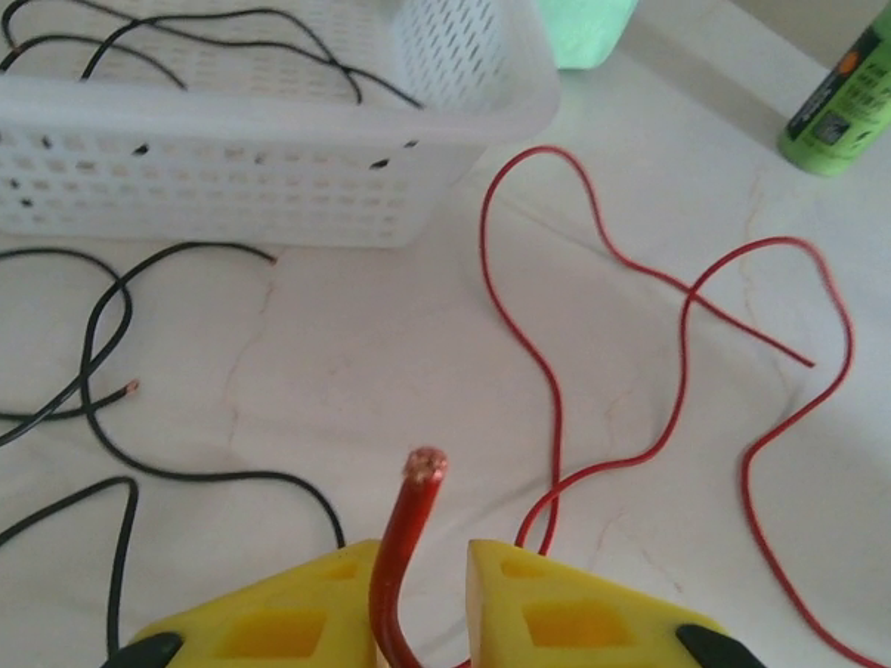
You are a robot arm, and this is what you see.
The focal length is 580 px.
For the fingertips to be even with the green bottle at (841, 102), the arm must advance 12.9 inches.
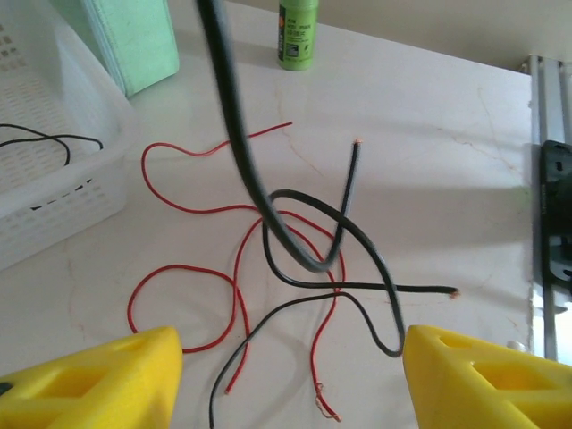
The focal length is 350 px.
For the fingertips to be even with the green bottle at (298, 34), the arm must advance 17.4 inches.
